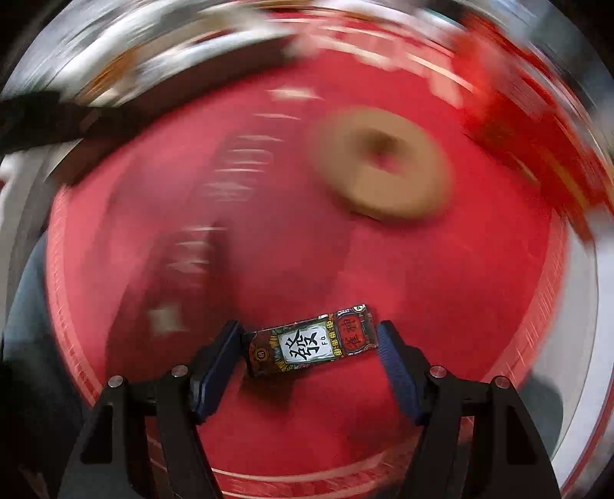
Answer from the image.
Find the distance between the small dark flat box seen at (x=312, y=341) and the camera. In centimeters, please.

10.9 centimeters.

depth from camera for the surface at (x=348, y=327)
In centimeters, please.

11.1 centimeters.

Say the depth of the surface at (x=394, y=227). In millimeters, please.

142 millimeters.

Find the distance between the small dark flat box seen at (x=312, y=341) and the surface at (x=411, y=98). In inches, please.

8.9 inches.

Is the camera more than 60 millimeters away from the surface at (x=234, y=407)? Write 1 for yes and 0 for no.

1

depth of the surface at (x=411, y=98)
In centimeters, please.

17.1 centimeters.

